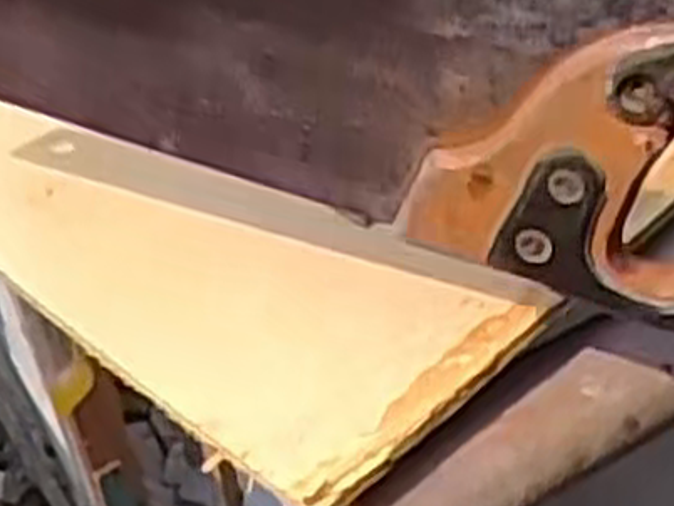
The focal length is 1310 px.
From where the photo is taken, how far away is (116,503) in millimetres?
2809

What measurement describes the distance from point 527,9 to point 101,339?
0.841 ft

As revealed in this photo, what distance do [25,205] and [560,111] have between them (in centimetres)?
33.7

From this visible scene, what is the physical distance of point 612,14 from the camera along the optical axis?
38.6 centimetres

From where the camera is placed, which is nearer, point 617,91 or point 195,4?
point 617,91

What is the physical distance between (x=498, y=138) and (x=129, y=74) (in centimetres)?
13.7

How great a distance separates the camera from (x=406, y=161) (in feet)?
1.453

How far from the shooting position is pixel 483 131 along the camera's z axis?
0.423m

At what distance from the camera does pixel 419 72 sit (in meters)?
0.421

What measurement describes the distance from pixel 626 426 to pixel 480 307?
81 mm

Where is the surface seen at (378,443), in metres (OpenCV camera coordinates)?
(0.016, 0.073, 0.501)

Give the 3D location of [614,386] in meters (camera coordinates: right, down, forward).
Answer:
(0.118, 0.056, 0.553)

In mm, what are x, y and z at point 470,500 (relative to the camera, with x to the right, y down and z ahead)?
(54, 100, 526)

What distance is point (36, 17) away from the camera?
18.70 inches

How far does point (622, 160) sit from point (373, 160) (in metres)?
0.088

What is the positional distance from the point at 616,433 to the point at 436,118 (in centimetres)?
19.6

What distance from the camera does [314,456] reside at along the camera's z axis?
19.86 inches

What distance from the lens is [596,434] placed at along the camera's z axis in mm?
552

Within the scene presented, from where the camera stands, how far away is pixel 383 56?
1.387ft
